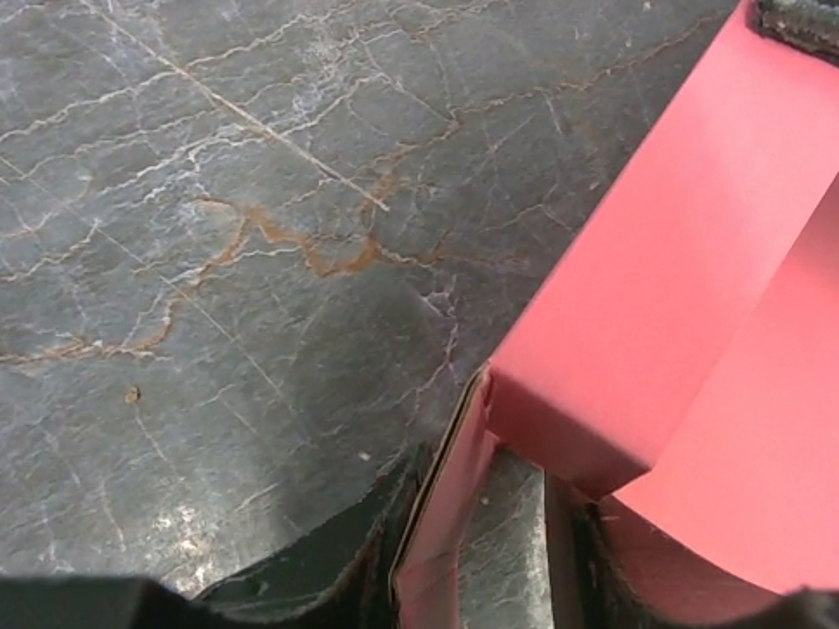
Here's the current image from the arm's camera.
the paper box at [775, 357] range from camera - 17.3 centimeters
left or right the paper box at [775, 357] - right
